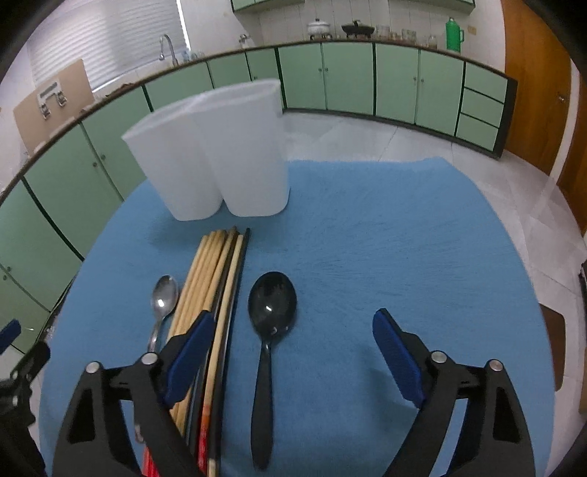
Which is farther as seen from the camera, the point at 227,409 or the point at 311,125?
the point at 311,125

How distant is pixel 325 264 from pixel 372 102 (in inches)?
79.13

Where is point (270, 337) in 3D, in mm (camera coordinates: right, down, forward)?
(-15, 57, 138)

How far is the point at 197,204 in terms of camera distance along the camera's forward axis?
21.8 centimetres

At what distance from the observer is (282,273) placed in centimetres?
17.8

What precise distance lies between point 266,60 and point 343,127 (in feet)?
3.270

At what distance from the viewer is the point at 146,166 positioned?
0.168m

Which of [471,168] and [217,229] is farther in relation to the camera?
[471,168]

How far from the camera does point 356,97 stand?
160.5 cm

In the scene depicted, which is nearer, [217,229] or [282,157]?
[282,157]

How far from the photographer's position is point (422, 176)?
0.800ft

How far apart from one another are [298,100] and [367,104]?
71.4cm

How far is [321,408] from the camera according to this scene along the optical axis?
110 mm

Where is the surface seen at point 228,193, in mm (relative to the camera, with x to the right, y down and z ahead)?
(-61, -53, 201)

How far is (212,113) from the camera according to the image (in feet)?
0.427

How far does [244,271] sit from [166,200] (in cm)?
12.1

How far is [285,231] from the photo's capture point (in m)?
0.206

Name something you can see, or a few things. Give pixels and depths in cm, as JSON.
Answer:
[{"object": "chopsticks", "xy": [217, 272], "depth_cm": 18.0}, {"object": "silver spoon", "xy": [163, 297], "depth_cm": 16.9}]
